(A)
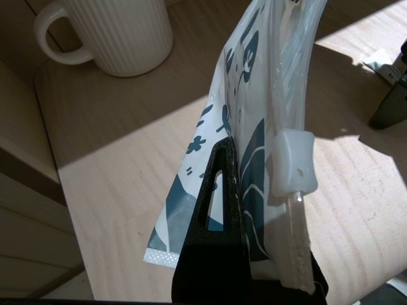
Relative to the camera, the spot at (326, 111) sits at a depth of 9.9 in.
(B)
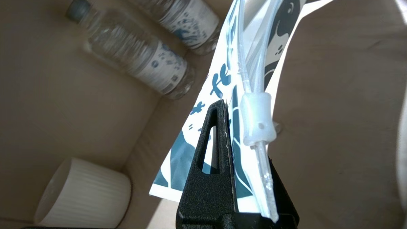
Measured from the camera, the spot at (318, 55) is 8.6 in away.
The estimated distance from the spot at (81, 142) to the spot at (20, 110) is 3.6 in.
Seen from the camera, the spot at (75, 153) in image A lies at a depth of 10.6 in.
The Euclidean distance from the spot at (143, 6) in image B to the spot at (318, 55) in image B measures 9.6 in.
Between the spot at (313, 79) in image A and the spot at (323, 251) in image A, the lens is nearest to the spot at (323, 251) in image A.
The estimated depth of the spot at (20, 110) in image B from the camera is 12.2 in.
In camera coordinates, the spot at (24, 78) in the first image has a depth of 12.2 in.
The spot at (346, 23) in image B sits 8.4 in from the camera.
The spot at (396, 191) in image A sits 8.3 in from the camera.
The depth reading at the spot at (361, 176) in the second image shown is 6.0 in.
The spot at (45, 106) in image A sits 11.9 in from the camera.
